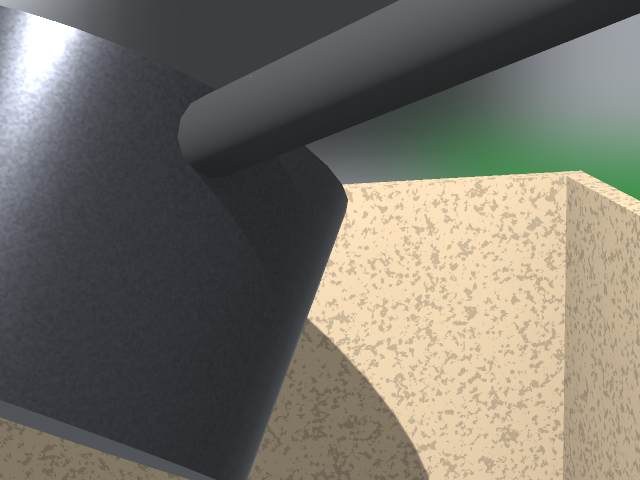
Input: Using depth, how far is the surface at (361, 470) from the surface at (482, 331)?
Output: Approx. 3.0 inches
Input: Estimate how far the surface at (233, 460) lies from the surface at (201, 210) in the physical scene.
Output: Approx. 3.0 inches
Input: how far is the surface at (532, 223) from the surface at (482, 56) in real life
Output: Approx. 10.6 inches
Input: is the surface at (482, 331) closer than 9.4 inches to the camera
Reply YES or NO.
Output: NO
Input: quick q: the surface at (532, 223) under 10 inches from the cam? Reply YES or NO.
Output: NO
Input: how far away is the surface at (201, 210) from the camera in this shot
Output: Approx. 13.6 inches
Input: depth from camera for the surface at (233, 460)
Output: Approx. 14.6 inches
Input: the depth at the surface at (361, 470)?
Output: Approx. 21.2 inches
